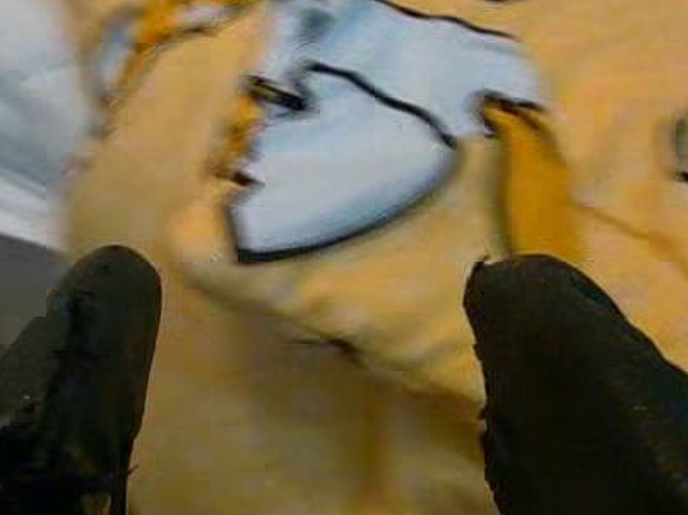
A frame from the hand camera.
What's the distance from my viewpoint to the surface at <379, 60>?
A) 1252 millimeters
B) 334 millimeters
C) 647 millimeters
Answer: B)
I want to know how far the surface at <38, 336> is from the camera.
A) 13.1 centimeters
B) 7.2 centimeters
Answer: B)
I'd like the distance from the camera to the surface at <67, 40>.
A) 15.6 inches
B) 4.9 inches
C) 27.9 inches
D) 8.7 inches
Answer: A)
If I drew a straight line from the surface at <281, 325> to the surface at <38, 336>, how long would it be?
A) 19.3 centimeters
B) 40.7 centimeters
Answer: A)
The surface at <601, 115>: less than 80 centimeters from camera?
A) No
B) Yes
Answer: B)
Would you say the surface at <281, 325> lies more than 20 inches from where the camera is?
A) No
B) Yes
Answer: A)
